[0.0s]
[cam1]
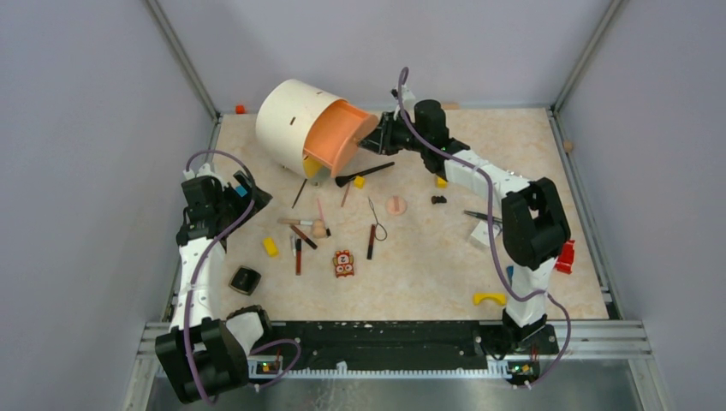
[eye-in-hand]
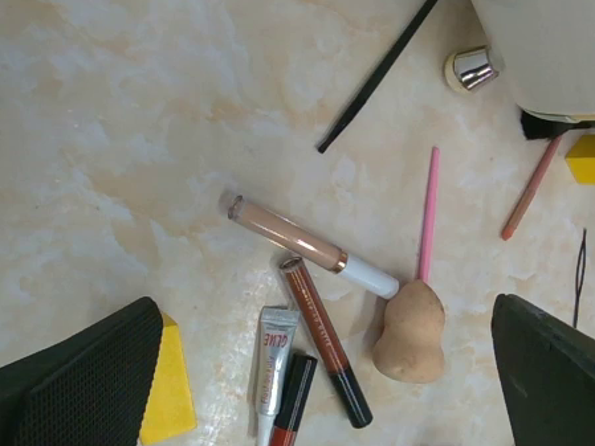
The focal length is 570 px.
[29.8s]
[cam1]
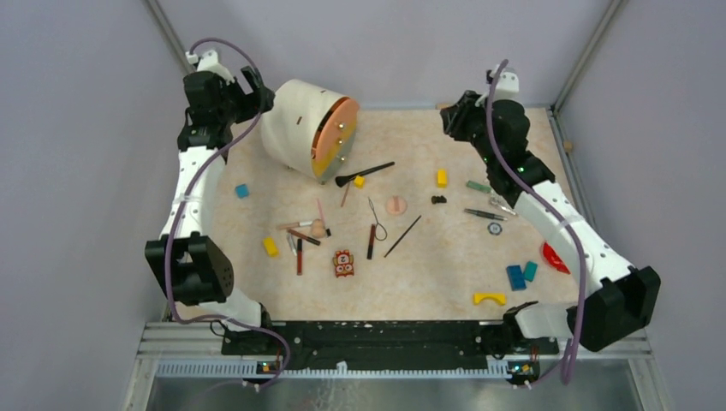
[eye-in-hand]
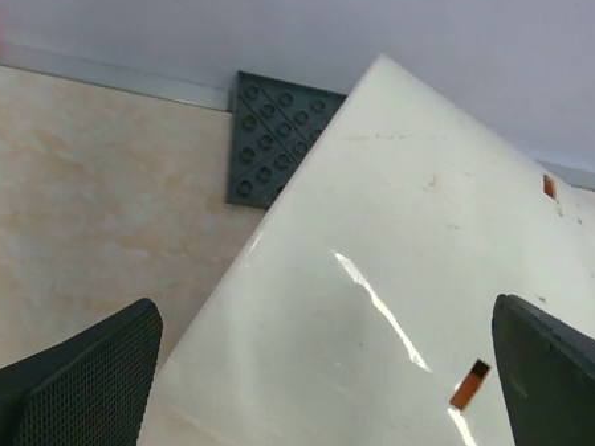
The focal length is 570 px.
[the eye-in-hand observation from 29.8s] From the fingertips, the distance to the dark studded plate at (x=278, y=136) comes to 39 centimeters.
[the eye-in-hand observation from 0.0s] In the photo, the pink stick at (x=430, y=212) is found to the right of the gripper.
